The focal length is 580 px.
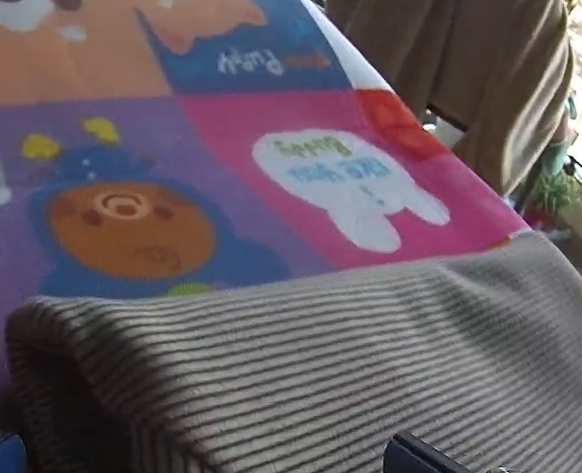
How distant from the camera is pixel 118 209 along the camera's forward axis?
0.943 feet

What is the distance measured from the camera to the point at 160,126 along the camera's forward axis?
0.355 m

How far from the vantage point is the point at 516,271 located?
0.271 metres

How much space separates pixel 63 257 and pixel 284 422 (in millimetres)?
147

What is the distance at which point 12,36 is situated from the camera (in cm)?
31.9

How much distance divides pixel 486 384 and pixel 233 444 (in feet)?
0.360

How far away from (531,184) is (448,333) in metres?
1.517

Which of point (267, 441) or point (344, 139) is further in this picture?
point (344, 139)

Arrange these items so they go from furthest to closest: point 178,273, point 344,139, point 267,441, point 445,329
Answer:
point 344,139 → point 178,273 → point 445,329 → point 267,441

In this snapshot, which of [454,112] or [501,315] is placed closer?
[501,315]

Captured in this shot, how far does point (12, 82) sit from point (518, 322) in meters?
0.294

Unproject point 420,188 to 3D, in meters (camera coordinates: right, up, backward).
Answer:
(0.102, 0.039, -0.452)

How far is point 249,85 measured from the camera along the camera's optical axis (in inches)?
17.14

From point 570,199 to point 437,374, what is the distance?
6.345ft

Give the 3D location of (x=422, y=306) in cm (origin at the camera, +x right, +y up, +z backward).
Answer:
(5.0, -2.5, -21.5)

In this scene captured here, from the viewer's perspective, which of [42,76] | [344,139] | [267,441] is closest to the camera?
[267,441]

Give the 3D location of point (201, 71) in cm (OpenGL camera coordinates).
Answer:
(-6.2, 12.1, -41.1)

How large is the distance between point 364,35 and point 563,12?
1.419 ft

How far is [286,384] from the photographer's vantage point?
156 millimetres

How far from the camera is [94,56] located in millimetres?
356

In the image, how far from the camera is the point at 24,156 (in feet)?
0.918

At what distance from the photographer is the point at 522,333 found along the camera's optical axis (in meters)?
0.238

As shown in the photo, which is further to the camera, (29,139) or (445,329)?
(29,139)
